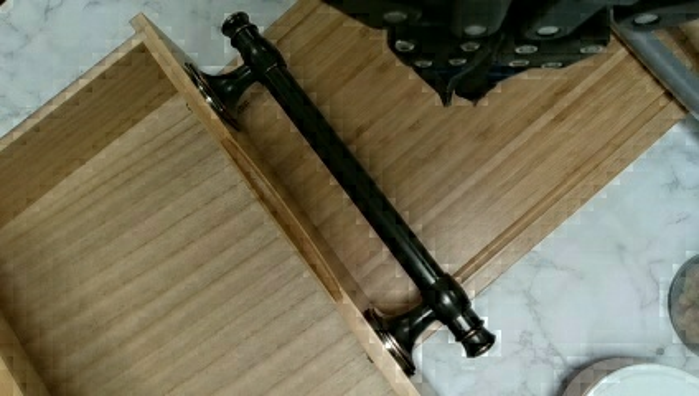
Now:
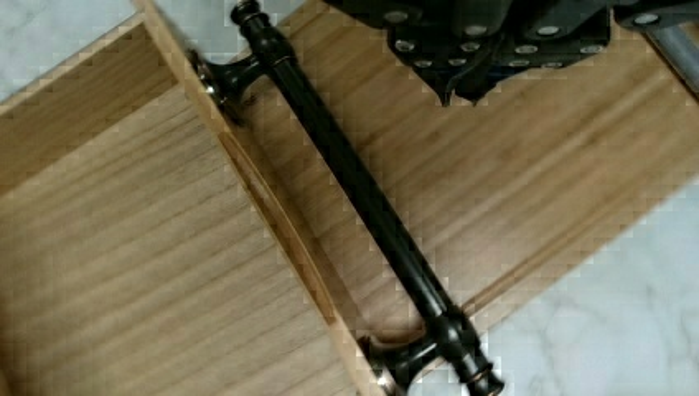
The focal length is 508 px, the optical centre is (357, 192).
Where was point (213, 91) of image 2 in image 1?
[212, 101]
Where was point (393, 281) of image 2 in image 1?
[389, 259]
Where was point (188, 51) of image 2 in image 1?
[186, 65]
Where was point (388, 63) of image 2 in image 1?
[369, 62]
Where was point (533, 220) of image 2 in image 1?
[511, 193]
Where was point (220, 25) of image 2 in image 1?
[207, 38]
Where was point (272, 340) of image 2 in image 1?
[285, 323]
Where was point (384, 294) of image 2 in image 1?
[383, 271]
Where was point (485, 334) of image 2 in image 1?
[473, 299]
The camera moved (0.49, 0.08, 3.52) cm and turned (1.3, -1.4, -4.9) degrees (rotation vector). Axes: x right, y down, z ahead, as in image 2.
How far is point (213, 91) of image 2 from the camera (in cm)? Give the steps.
Same point in image 1: (212, 101)
Lens distortion: small
Without the rotation = (212, 101) rotated by (-1.3, 1.4, 4.9) degrees = (234, 102)
Parallax in x = 234 - 213 = 21 px
Pixels from centre = 234 - 357 = -123 px
Depth = (focal length * move right - pixels from centre * move ahead) / parallax = (508 * 0.49 - (-123) * 3.52) / 21 = (248.92 - (-432.96)) / 21 = 681.88 / 21 = 32.5 cm
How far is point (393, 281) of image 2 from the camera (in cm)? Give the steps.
Same point in image 1: (389, 259)
Lens distortion: small
Without the rotation = (389, 259) rotated by (-1.3, 1.4, 4.9) degrees = (395, 274)
Parallax in y = 274 - 281 = -7 px, too small to triangulate
Depth ≈ 37.3 cm
